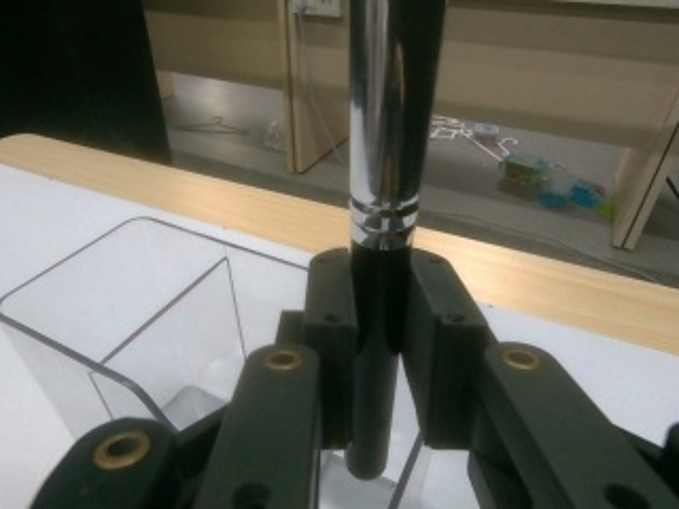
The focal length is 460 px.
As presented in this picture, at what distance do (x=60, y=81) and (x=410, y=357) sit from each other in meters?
1.261

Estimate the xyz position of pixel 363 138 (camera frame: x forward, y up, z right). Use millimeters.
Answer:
(64, 16, 3)

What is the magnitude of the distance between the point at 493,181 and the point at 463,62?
62.7 centimetres

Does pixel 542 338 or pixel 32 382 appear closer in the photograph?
pixel 32 382

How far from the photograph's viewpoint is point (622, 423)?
0.225 m

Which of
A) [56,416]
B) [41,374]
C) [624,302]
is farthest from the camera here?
[624,302]

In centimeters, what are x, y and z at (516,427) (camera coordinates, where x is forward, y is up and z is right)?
(5.7, -2.2, 2.2)

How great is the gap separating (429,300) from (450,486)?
6.01 inches

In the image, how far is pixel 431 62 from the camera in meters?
0.061

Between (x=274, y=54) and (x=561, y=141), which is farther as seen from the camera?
(x=561, y=141)

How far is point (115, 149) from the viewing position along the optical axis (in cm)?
125.7

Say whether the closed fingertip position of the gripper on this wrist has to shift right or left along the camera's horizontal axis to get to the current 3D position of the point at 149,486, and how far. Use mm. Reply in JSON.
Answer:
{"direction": "left", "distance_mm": 28}

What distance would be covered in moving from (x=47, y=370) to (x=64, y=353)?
0.96 inches

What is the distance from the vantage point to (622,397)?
237mm

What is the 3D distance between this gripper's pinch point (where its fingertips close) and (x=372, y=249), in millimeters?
33

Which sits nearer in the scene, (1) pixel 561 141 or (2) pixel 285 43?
(2) pixel 285 43

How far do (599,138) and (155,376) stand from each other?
4.811 feet

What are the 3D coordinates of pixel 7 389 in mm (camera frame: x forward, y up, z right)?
(232, -69, -170)

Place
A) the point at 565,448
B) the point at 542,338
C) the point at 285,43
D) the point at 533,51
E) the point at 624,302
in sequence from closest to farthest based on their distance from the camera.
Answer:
the point at 565,448 → the point at 542,338 → the point at 624,302 → the point at 533,51 → the point at 285,43

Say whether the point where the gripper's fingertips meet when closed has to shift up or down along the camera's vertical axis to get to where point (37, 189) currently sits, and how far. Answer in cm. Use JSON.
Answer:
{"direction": "up", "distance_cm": 6.4}

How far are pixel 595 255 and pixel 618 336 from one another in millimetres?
1350

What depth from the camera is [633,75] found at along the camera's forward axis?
119.0 cm

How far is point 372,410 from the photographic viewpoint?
0.332 feet

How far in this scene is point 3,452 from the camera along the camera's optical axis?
205mm

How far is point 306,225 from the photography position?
38.7cm

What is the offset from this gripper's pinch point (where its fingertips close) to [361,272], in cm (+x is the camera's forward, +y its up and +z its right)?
(-2.7, 0.3, -0.3)

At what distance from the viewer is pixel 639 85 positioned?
119.9cm
